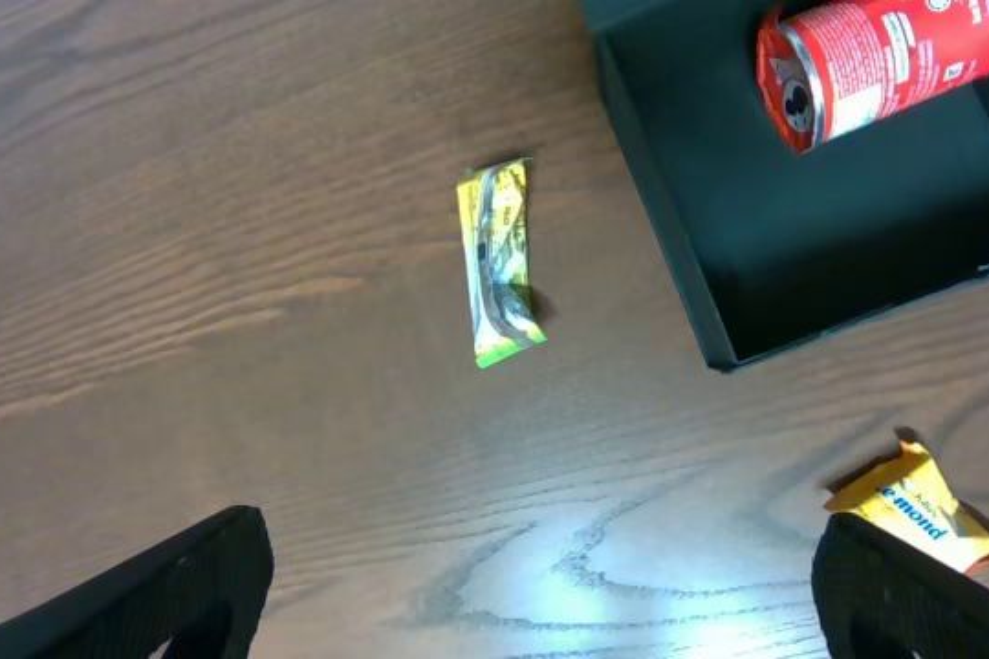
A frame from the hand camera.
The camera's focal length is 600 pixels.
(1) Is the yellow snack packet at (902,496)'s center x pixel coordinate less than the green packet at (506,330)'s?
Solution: No
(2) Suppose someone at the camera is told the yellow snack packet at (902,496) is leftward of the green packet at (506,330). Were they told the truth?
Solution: No
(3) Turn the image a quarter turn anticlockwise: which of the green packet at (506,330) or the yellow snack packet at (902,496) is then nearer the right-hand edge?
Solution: The yellow snack packet
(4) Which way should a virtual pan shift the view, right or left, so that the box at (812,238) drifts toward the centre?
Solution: Right
